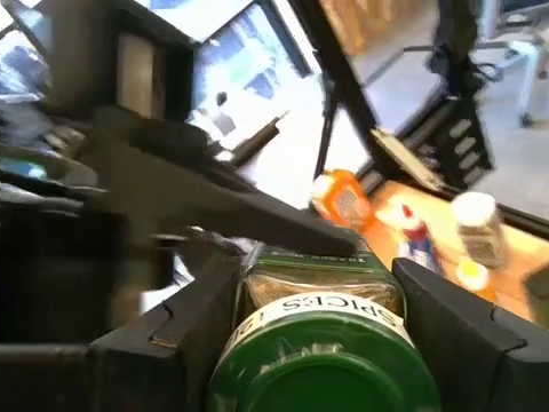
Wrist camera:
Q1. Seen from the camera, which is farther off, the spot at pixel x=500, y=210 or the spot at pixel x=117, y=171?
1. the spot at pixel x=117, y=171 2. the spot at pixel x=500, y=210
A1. 2

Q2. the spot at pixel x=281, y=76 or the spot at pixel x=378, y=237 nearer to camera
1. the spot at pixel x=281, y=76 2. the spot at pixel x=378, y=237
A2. 2

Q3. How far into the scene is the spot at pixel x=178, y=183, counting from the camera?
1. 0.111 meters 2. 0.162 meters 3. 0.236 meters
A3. 1

